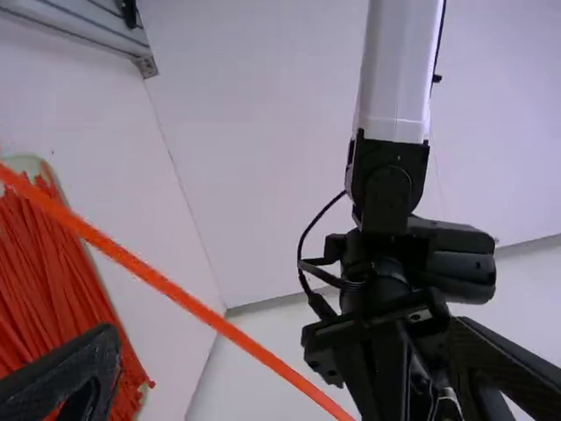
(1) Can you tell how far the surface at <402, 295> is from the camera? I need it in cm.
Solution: I'd say 24.7 centimeters.
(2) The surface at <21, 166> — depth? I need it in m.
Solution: About 0.390 meters.
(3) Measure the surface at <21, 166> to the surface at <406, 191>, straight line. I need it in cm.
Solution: My estimate is 41.6 centimeters.
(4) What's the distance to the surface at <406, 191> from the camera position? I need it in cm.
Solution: Close to 27.1 centimeters.
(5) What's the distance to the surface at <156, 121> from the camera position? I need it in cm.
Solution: 78.7 centimeters, roughly.
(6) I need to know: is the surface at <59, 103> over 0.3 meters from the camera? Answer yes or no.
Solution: Yes
